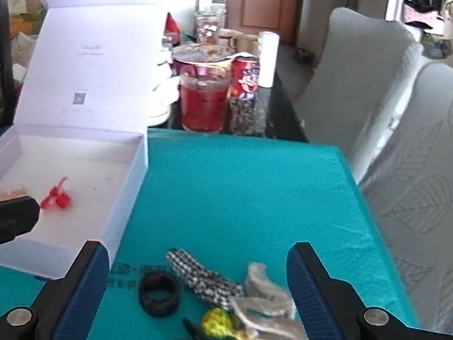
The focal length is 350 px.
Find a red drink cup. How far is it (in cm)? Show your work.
Location: (203, 87)
Endpoints: (180, 97), (226, 101)
Span in the image = sqrt((226 - 180)^2 + (101 - 97)^2) = 46 px
Actual span ≈ 7.8 cm
Distance = focal length * actual span / span in the image = 350 * 7.8 / 46 = 59.3 cm
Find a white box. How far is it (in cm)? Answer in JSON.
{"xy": [78, 125], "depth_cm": 48.7}
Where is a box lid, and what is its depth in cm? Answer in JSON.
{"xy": [91, 75], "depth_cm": 50.4}
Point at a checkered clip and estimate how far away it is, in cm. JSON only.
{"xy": [212, 288], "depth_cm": 30.8}
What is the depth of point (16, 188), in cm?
43.7
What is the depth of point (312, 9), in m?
3.43
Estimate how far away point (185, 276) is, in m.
0.33
